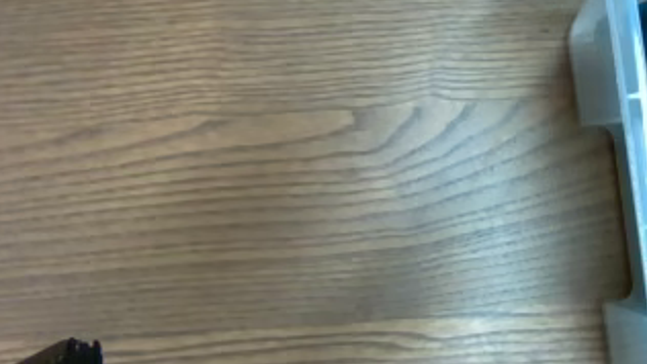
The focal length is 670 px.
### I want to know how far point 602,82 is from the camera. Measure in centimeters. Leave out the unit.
32.4

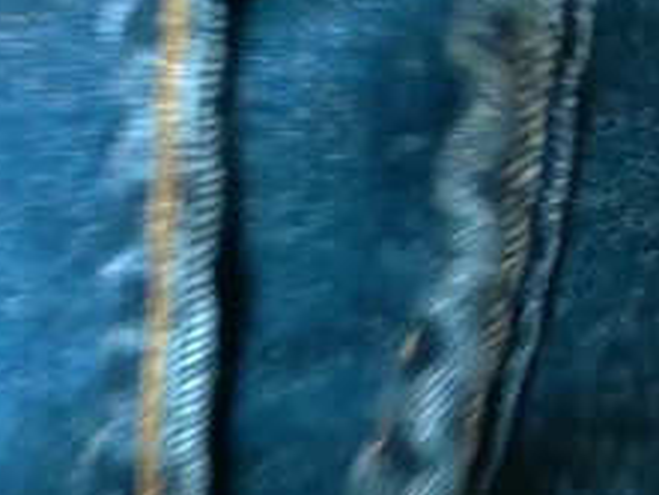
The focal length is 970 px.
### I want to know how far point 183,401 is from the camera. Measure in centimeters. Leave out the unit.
16.7

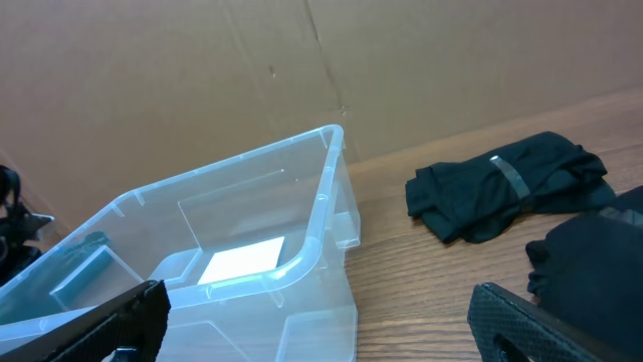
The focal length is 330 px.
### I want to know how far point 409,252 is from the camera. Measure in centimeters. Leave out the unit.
37.0

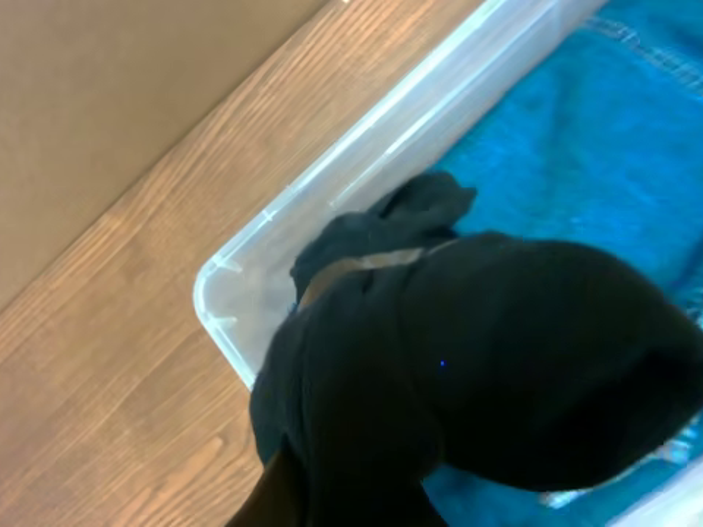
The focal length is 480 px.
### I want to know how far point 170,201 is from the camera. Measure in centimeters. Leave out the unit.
46.7

